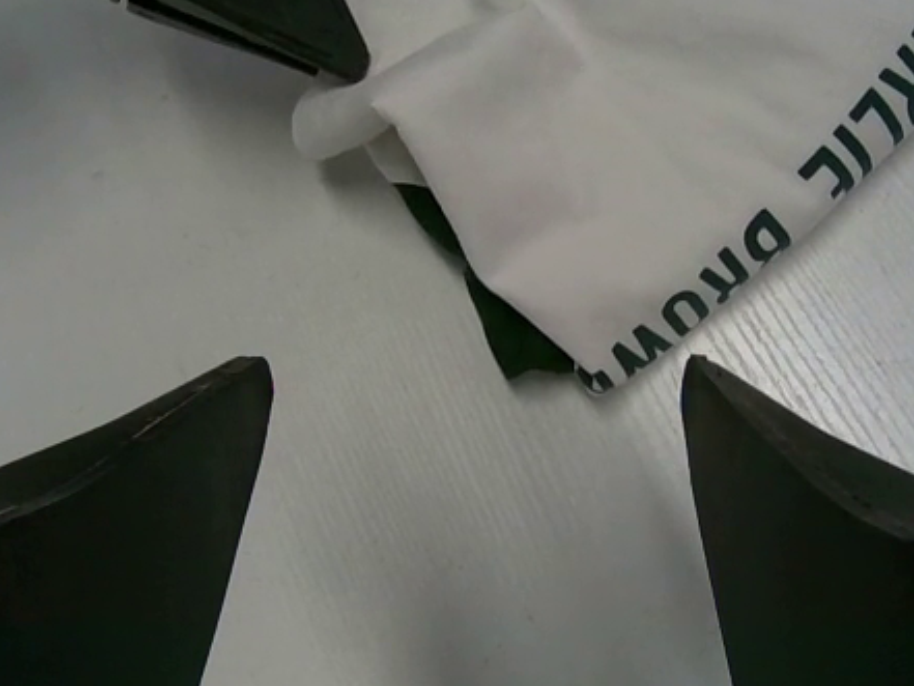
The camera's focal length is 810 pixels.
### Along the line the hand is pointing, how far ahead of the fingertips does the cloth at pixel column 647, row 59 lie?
The cloth at pixel column 647, row 59 is 14.9 cm ahead.

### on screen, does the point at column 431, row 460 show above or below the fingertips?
In the picture, the point at column 431, row 460 is below the fingertips.

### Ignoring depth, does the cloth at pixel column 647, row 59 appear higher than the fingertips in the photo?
Yes.

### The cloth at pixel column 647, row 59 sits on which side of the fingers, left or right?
right

